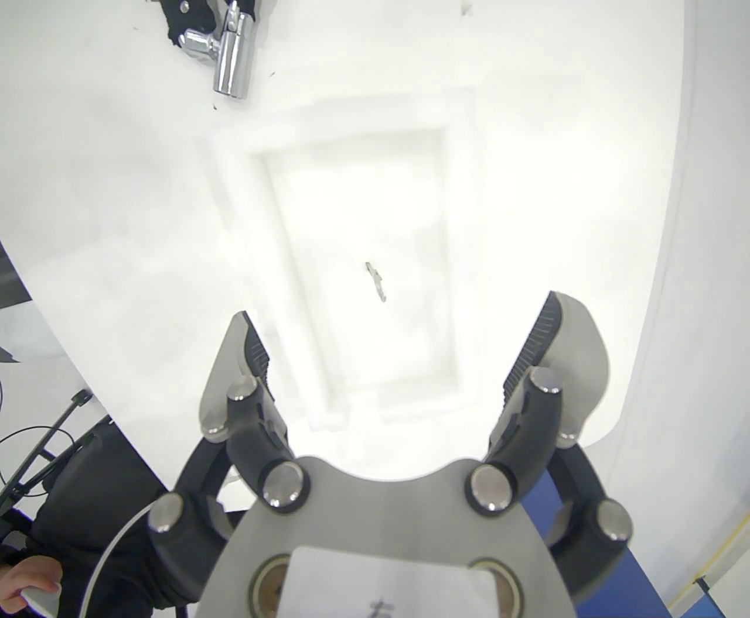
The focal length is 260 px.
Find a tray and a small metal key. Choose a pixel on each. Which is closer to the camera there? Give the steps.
Tray: pixel (234, 174), depth ≈ 21.6 cm
Small metal key: pixel (377, 282), depth ≈ 26.7 cm
Depths: 21.6 < 26.7
Closer: tray
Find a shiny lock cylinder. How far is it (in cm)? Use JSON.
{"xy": [231, 59], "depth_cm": 18.1}
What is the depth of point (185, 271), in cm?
24.3
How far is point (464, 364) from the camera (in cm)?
31.6
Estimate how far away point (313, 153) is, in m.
0.21
